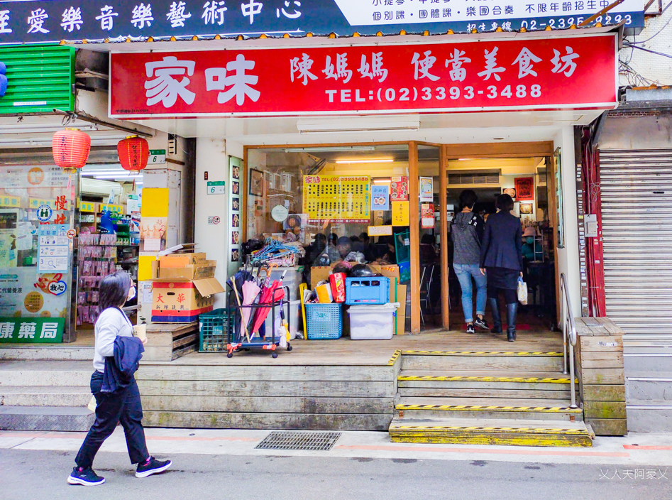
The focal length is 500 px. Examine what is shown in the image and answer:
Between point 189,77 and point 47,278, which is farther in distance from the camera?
point 47,278

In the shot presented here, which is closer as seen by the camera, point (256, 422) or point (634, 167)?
point (256, 422)

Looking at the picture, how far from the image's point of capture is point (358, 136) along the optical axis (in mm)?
7656

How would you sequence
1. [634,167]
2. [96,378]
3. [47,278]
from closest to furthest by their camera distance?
[96,378], [634,167], [47,278]

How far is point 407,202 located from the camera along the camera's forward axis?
791 centimetres

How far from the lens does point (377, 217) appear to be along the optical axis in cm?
805

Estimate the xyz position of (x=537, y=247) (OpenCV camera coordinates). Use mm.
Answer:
(3533, -44, 8680)

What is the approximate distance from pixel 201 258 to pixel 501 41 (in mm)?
4895

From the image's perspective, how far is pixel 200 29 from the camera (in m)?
6.50

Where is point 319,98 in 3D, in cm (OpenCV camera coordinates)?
(-21, -192, 629)

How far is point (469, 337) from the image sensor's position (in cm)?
733

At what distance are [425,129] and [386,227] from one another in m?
1.65

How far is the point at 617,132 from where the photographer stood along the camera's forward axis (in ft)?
22.6

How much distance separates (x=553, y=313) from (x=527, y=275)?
43.9 inches

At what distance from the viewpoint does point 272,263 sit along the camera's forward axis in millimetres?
7707

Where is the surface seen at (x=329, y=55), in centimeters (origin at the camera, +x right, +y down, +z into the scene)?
(-8, -245, 623)

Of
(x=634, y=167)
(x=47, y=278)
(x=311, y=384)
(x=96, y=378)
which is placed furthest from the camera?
(x=47, y=278)

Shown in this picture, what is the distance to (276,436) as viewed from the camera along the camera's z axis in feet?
18.4

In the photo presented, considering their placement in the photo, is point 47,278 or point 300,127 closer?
point 300,127

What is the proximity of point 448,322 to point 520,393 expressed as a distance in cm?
230

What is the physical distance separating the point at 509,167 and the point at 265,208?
4378 mm

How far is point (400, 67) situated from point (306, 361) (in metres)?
3.78

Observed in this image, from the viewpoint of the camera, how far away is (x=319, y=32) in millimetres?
6238
